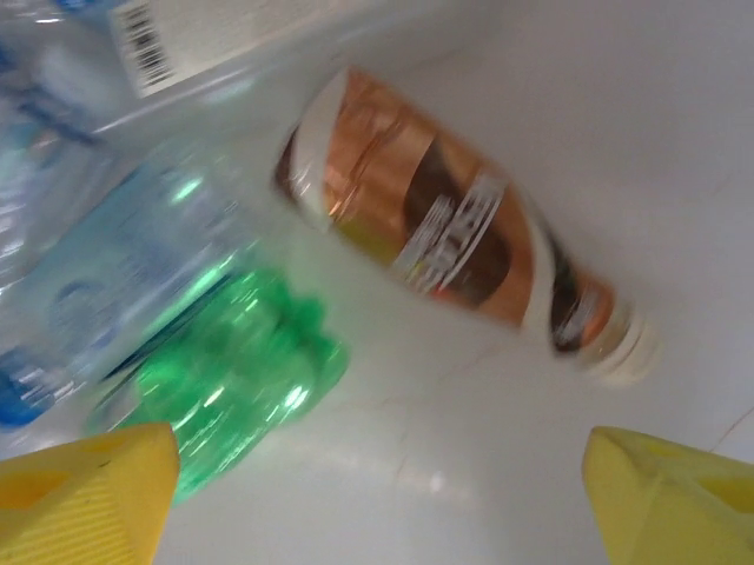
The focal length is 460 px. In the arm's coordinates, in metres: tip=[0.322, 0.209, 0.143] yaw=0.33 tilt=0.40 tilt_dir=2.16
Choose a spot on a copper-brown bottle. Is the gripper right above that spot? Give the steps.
Copper-brown bottle: at (448, 241)
Where the gripper would land: (409, 333)
Gap right in the picture ≈ 0.015 m
Gap up in the picture ≈ 0.044 m
Picture right, in the arm's axes = (cos(yaw), sin(yaw)) = (cos(0.33), sin(0.33)) = (0.946, 0.324)
Picture up, in the arm's axes = (-sin(yaw), cos(yaw)) = (-0.324, 0.946)
Move = gap right * picture right + gap up * picture up = 0.015 * (0.946, 0.324) + 0.044 * (-0.324, 0.946) = (0.000, 0.046) m
Target = tip + move = (0.322, 0.209) + (0.000, 0.046) = (0.322, 0.255) m
Distance to move = sqrt(0.000^2 + 0.046^2) = 0.046 m
Lined up (within 0.02 m)? 0.046 >= 0.02, so no
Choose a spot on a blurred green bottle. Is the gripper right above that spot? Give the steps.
Blurred green bottle: at (242, 377)
Where the gripper would land: (409, 333)
Gap right in the picture ≈ -0.061 m
Gap up in the picture ≈ -0.009 m
Picture right, in the arm's axes = (cos(yaw), sin(yaw)) = (cos(0.33), sin(0.33)) = (0.946, 0.324)
Picture up, in the arm's axes = (-sin(yaw), cos(yaw)) = (-0.324, 0.946)
Move = gap right * picture right + gap up * picture up = -0.061 * (0.946, 0.324) + (-0.009) * (-0.324, 0.946) = (-0.055, -0.028) m
Target = tip + move = (0.322, 0.209) + (-0.055, -0.028) = (0.267, 0.181) m
Distance to move = sqrt((-0.055)^2 + (-0.028)^2) = 0.062 m
Lined up (within 0.02 m)? 0.062 >= 0.02, so no
